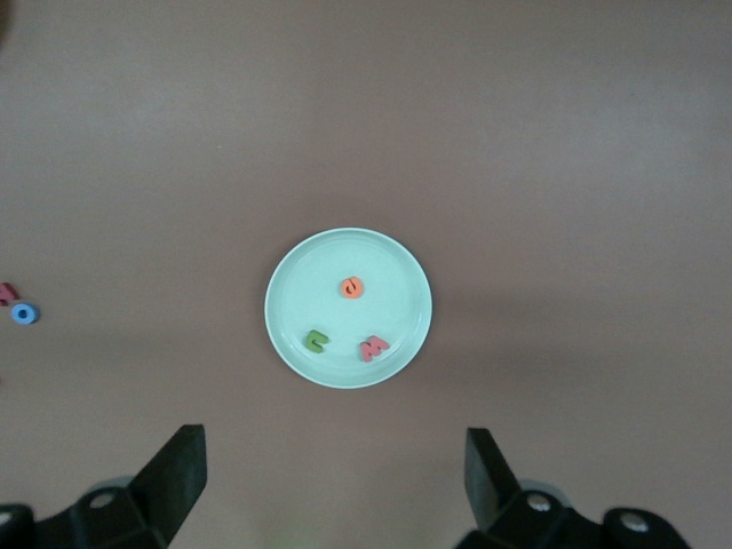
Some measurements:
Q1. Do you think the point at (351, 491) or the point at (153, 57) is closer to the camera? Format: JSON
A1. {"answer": "point at (153, 57)"}

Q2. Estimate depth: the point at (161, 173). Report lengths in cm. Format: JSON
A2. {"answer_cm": 50}

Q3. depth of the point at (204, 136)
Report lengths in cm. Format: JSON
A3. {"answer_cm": 50}

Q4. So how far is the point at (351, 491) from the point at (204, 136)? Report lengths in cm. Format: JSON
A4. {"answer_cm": 49}

